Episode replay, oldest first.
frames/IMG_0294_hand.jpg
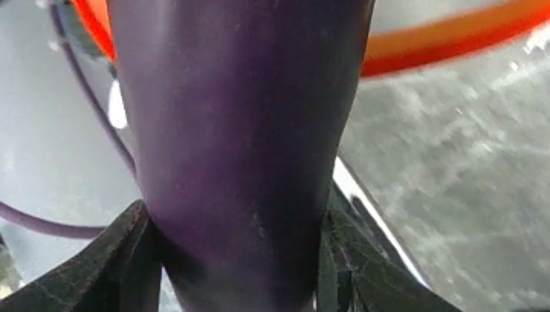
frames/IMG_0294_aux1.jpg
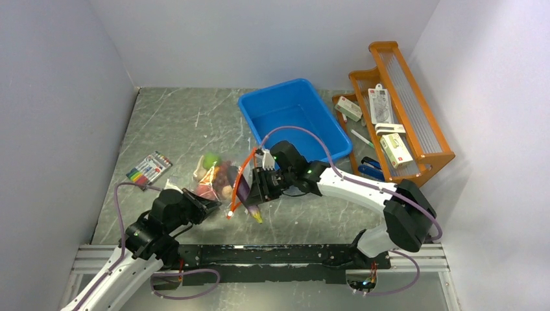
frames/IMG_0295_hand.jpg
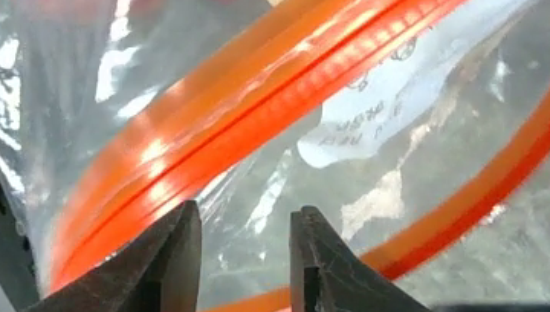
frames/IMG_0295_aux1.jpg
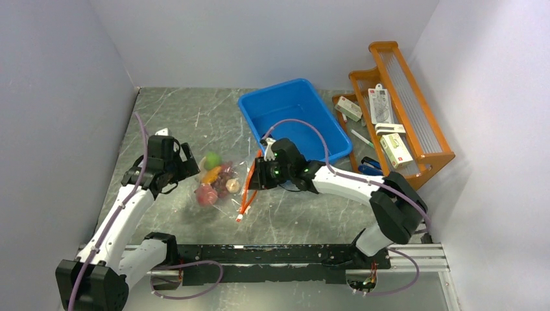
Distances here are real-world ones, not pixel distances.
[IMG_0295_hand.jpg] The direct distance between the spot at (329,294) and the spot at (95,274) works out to 0.035 m.
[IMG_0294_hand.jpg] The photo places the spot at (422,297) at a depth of 0.091 m.
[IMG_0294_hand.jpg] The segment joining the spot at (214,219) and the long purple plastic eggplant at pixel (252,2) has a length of 0.043 m.
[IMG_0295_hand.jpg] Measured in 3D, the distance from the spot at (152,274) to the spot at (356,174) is 0.161 m.
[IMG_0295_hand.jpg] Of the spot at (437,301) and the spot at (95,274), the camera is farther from the spot at (437,301).
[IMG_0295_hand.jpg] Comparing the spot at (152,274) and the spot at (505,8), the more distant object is the spot at (505,8).
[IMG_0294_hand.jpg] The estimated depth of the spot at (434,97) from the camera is 0.260 m.
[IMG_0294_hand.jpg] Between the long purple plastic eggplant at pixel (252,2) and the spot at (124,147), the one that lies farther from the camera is the spot at (124,147).
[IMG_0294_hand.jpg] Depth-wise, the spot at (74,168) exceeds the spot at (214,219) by 0.420 m.
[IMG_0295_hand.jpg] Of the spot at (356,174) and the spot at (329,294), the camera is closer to the spot at (329,294).
